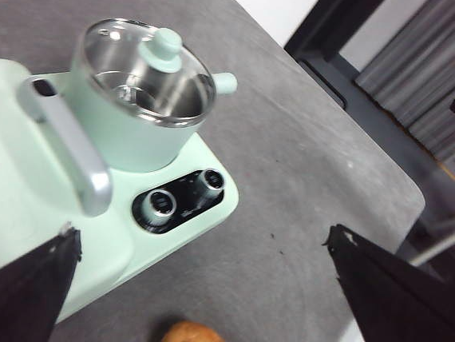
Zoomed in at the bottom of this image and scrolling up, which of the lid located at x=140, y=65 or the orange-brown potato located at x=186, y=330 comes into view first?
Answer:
The orange-brown potato.
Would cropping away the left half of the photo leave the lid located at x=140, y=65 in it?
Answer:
No.
